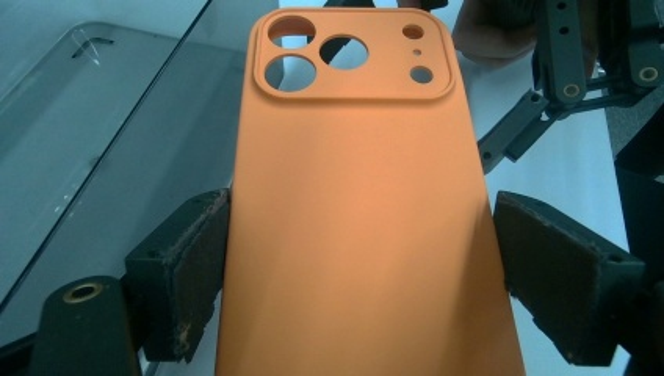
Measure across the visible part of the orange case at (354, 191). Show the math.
Real span ~ 6.8 cm
Opposite edges: (232, 191), (484, 191)
Span in pixels = 484 - 232 = 252 px
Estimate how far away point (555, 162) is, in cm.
21.5
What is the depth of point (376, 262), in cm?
8.4
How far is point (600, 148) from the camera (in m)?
0.222
